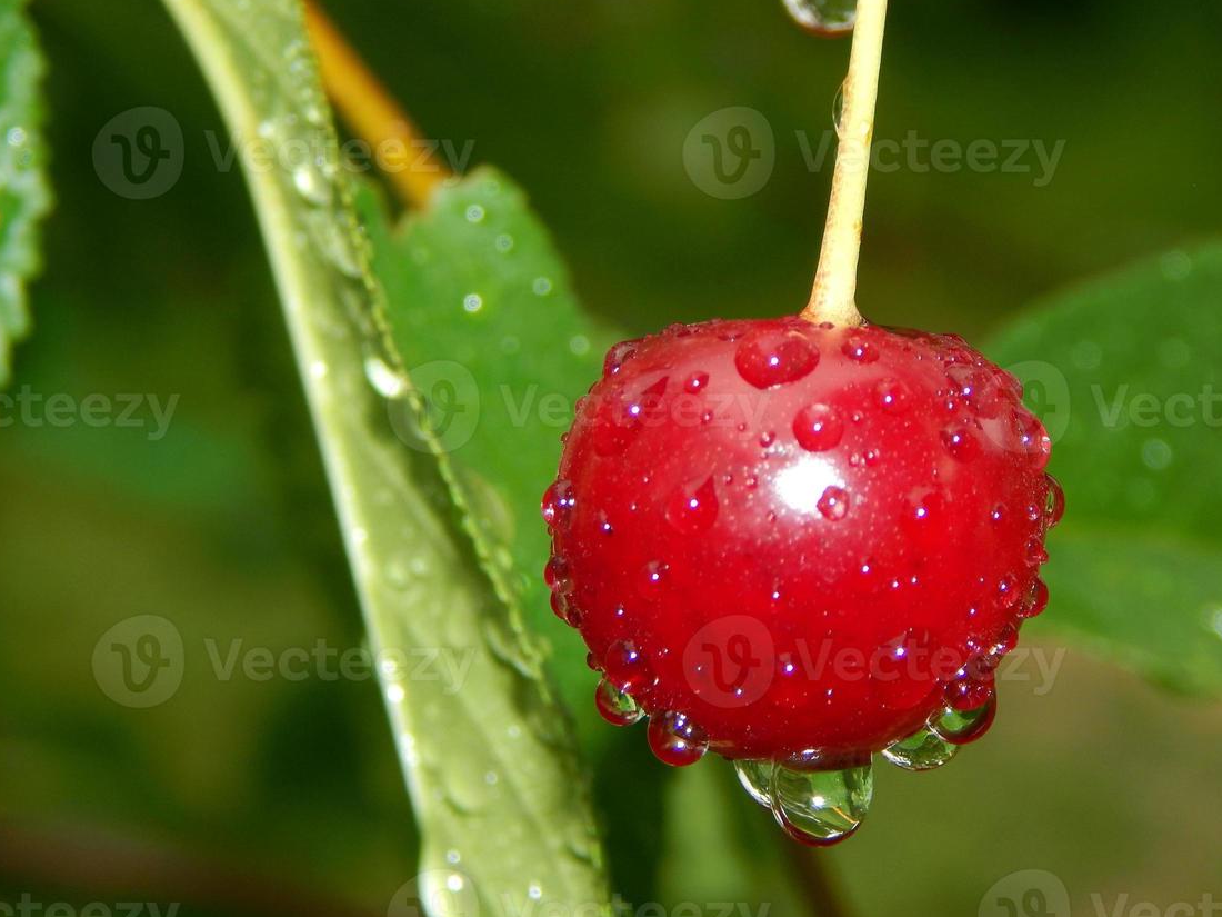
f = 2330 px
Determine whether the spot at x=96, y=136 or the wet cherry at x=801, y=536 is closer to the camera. That's the wet cherry at x=801, y=536.
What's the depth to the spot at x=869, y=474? The spot at x=869, y=474 sits about 3.3 in away.
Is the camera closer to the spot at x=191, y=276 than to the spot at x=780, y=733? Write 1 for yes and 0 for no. 0
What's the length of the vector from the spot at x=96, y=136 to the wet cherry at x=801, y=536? Close to 3.1 in.
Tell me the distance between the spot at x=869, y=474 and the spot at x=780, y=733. Roughly 0.4 in in a straight line.
